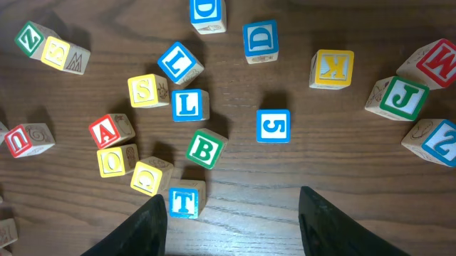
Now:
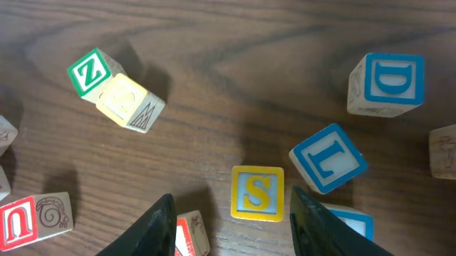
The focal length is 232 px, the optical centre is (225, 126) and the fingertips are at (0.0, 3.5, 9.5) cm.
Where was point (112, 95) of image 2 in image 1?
[49, 51]
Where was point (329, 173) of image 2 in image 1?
[177, 70]
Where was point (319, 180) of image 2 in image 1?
[173, 75]
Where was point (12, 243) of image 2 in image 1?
[18, 152]
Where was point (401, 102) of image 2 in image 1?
[211, 20]
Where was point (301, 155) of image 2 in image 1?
[163, 63]
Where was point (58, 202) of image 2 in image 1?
[39, 128]
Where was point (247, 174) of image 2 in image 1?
[136, 81]
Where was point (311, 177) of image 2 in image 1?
[169, 74]
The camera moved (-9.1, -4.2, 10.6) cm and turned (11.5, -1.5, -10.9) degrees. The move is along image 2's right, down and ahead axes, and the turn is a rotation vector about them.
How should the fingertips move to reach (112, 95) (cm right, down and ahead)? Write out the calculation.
Same point in image 1: (49, 51)
Lens distortion: small
Without the rotation = (49, 51) rotated by (-11.5, 1.5, 10.9) degrees = (79, 72)
Disparity in x = 79 - 112 = -33 px
Pixels from centre = 79 - 225 = -146 px
Depth = (focal length * move right - pixels from centre * move ahead) / disparity = (232 * (-9.1) - (-146) * 10.6) / (-33) = (-2111.2 - (-1547.6)) / (-33) = -563.6 / (-33) = 17.1 cm
Right of the camera = (x - centre x) * depth / focal length = (112 - 225) * 17.1 / 232 = -8.3 cm
Down from the camera = (y - centre y) * depth / focal length = (95 - 126) * 17.1 / 232 = -2.3 cm
From the fingertips = (right, down, depth) - fingertips = (-8.3, -2.3, 17.1) - (0.0, 3.5, 9.5) = (-8.3, -5.8, 7.6) cm
If I closed now, would that point be between the fingertips? no
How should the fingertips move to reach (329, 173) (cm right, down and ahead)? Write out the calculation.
Same point in image 1: (177, 70)
Lens distortion: small
Without the rotation = (177, 70) rotated by (-11.5, 1.5, 10.9) degrees = (191, 110)
Disparity in x = 191 - 329 = -138 px
Pixels from centre = 191 - 225 = -34 px
Depth = (focal length * move right - pixels from centre * move ahead) / disparity = (232 * (-9.1) - (-34) * 10.6) / (-138) = (-2111.2 - (-360.4)) / (-138) = -1750.8 / (-138) = 12.7 cm
Right of the camera = (x - centre x) * depth / focal length = (329 - 225) * 12.7 / 232 = 5.7 cm
Down from the camera = (y - centre y) * depth / focal length = (173 - 126) * 12.7 / 232 = 2.6 cm
From the fingertips = (right, down, depth) - fingertips = (5.7, 2.6, 12.7) - (0.0, 3.5, 9.5) = (5.7, -0.9, 3.2) cm
If I closed now, would that point be between the fingertips? no
